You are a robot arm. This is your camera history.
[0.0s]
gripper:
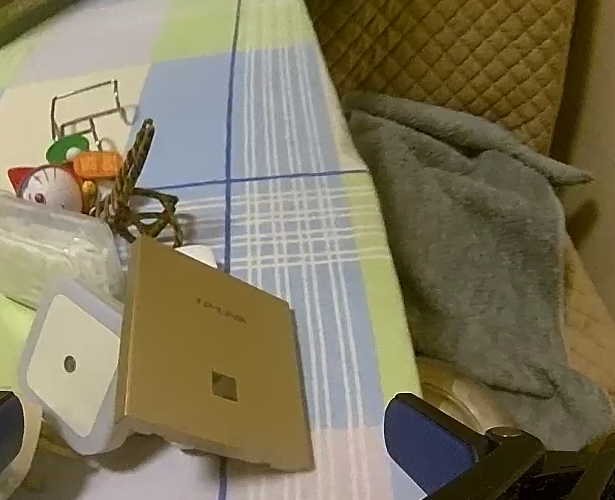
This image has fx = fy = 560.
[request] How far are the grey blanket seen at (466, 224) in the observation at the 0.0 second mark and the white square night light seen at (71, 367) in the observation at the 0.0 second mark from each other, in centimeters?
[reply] My estimate is 52.8 cm.
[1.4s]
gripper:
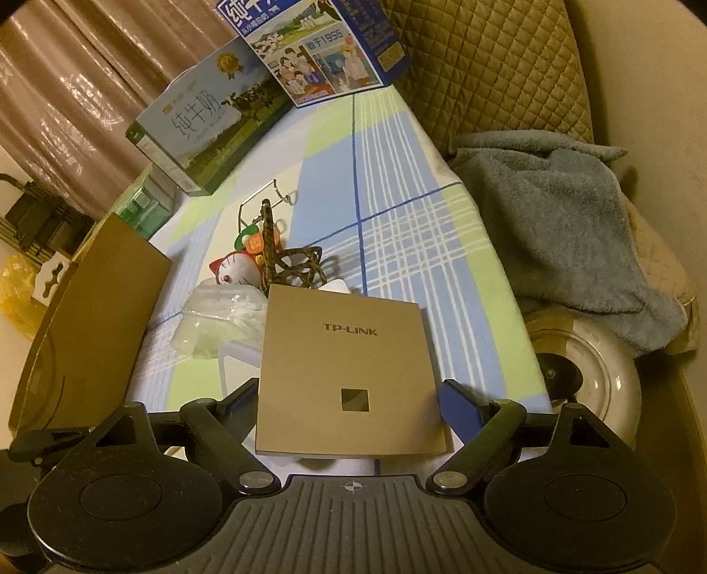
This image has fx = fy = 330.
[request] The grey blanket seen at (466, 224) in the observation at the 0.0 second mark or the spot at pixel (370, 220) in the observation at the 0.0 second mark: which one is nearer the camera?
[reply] The spot at pixel (370, 220) in the observation at the 0.0 second mark sits closer.
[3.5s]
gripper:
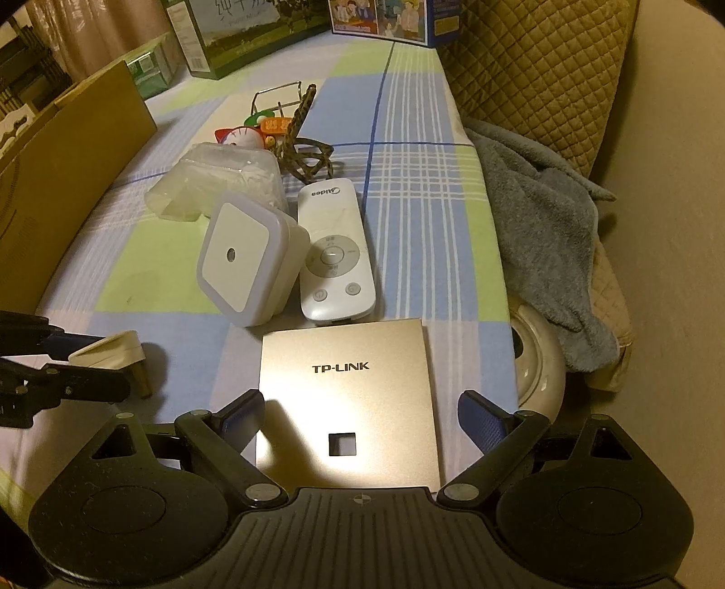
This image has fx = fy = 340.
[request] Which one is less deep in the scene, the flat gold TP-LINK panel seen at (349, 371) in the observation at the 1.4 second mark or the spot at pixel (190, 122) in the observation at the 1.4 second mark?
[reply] The flat gold TP-LINK panel seen at (349, 371) in the observation at the 1.4 second mark is closer to the camera.
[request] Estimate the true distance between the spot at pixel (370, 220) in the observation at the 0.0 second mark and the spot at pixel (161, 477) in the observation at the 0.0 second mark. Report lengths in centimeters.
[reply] approx 18.8 cm
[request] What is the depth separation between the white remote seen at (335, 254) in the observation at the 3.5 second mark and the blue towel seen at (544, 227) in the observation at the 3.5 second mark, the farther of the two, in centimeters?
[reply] 33.0 cm farther.
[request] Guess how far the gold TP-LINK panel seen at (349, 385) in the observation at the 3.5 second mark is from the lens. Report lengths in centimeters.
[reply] Approximately 14.6 cm.
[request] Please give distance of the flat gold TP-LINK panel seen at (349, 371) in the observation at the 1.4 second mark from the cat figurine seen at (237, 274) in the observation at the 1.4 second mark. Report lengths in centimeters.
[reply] I get 16.1 cm.
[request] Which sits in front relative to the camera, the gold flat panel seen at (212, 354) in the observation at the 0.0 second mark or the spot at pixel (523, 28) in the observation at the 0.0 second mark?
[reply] It's the gold flat panel seen at (212, 354) in the observation at the 0.0 second mark.
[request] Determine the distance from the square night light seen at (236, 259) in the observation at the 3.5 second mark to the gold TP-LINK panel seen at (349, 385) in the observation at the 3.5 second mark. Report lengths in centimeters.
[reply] The distance is about 9.2 cm.
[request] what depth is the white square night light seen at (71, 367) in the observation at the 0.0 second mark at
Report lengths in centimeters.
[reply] About 22.1 cm.
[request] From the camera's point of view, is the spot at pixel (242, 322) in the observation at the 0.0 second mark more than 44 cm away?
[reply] no
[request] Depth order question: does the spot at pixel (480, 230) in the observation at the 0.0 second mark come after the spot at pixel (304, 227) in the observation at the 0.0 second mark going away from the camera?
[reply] yes
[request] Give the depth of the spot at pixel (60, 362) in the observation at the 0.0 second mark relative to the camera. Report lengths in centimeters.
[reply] Depth: 22.3 cm.
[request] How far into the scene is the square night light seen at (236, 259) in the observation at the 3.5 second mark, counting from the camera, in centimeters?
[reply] Somewhere near 17.4 cm.
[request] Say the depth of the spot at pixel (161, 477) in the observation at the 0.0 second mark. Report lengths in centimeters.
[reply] It's 22.6 cm away.
